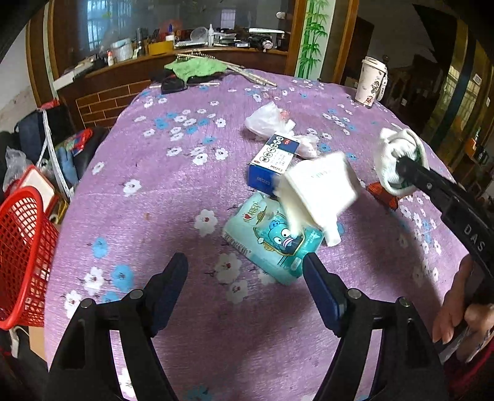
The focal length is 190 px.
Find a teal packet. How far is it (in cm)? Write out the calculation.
Location: (259, 233)
Edge pixels: (254, 263), (285, 217)
Apparent size = sqrt((285 - 254)^2 + (263 - 217)^2) = 55 px
True size: about 4.6 cm
Depth = focal length * true size / apparent size = 190 * 4.6 / 55 = 15.9 cm
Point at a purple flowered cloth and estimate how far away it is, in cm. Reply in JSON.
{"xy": [160, 188], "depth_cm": 19.7}
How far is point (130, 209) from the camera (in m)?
0.176
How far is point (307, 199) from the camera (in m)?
0.138
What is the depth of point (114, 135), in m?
0.258
